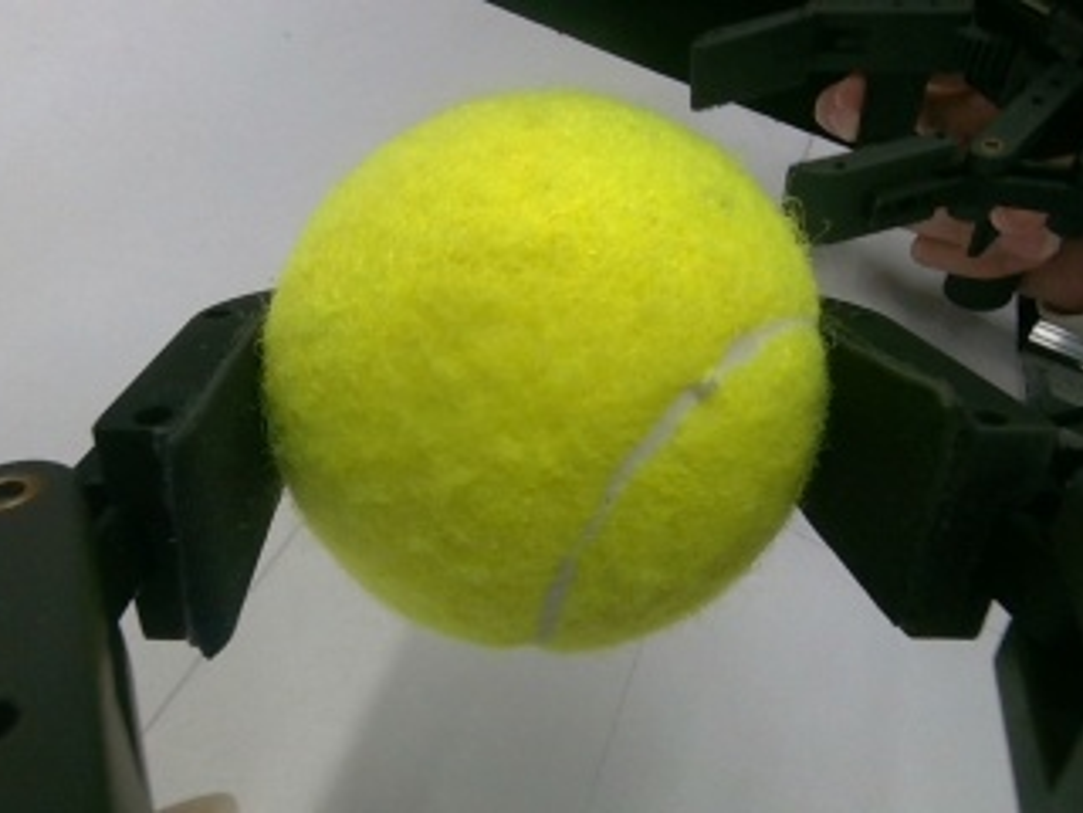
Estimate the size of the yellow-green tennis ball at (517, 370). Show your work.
Real size ≈ 5.3 cm
Endpoints: (269, 370), (824, 370)
Size in the image = 824 - 269 = 555 px
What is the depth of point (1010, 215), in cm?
22.3
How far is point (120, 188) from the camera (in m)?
0.26
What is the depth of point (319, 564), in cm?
18.6
